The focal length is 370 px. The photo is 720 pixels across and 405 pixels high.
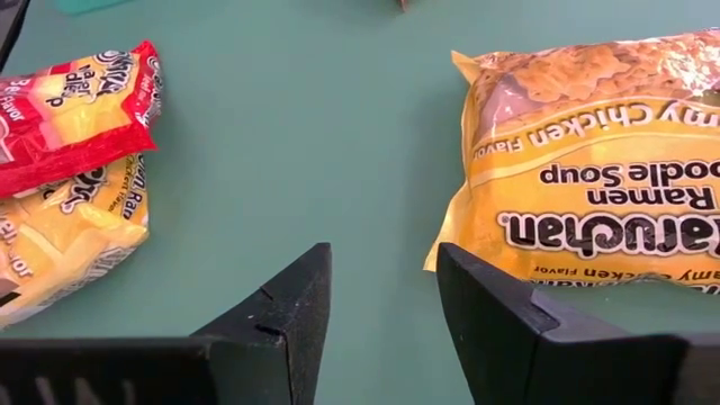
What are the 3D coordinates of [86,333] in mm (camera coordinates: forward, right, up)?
(188, -143, -68)

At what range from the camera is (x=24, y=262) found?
0.529ft

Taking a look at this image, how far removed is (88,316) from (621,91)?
0.277 meters

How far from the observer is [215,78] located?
25.3 centimetres

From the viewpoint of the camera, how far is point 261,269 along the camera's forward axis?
0.603 ft

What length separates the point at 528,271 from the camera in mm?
144

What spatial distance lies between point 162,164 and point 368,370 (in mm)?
175

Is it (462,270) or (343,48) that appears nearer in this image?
(462,270)

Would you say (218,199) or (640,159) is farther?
(218,199)

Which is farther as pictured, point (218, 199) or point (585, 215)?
point (218, 199)

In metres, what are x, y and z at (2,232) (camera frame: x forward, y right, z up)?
(0.169, -0.168, -0.014)

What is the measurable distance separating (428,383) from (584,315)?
0.099 m

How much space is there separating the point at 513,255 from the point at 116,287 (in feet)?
0.660

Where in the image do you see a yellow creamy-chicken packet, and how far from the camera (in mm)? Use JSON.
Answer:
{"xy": [595, 192], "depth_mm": 137}

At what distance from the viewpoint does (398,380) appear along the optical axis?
0.151m

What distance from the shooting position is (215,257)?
0.192 meters

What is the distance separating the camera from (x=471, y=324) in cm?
8.5

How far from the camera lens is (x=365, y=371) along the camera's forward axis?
0.507 ft
